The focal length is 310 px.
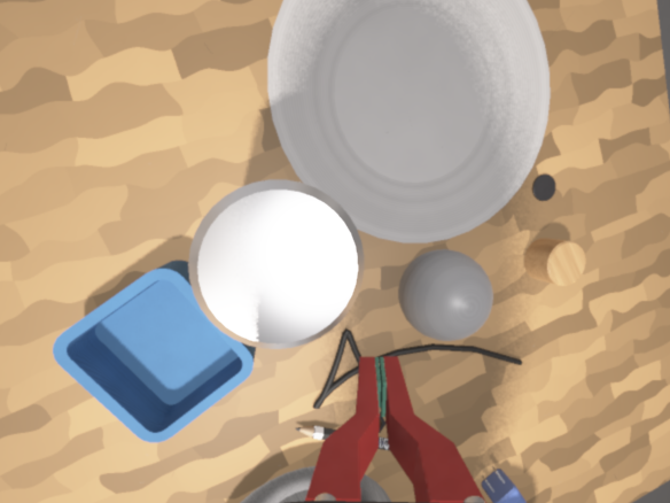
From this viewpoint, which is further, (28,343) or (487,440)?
(487,440)

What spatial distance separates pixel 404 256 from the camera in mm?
255

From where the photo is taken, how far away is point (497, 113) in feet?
0.805

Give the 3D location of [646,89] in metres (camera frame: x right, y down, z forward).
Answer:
(0.290, -0.151, 0.275)

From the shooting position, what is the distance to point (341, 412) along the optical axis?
26.4 cm

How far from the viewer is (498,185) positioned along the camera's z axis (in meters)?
0.246

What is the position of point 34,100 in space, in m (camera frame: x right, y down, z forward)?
(-0.185, -0.093, 0.199)

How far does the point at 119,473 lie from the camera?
239mm

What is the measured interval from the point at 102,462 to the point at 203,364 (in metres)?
0.100

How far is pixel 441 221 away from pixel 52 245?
0.271 m

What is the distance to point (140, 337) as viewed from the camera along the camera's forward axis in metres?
0.225

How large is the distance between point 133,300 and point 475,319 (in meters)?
0.232

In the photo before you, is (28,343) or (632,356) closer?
(28,343)

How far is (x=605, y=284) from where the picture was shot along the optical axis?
11.67 inches

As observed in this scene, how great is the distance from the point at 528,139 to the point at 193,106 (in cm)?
25.5

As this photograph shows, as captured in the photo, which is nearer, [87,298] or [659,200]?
[87,298]

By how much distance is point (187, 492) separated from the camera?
25.0 cm
